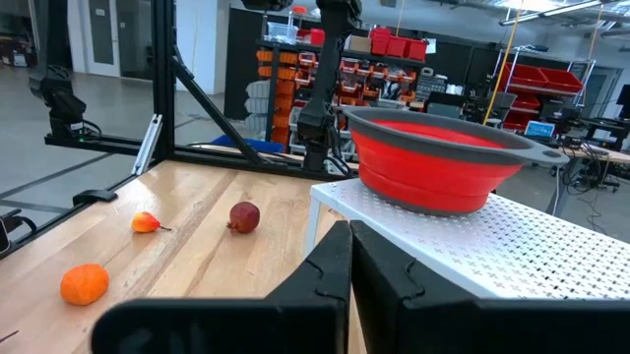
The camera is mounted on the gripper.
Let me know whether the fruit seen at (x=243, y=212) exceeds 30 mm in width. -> Yes
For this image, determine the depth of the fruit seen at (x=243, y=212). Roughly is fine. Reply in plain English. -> 487 mm, roughly.
